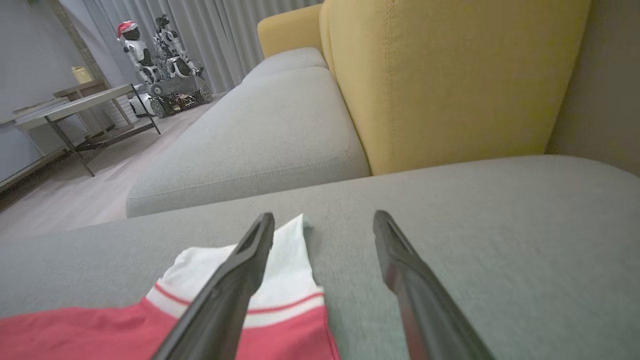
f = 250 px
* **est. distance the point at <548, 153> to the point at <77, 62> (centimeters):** 396.5
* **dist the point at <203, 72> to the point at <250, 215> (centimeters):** 354.6
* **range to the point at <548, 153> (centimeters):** 42.7
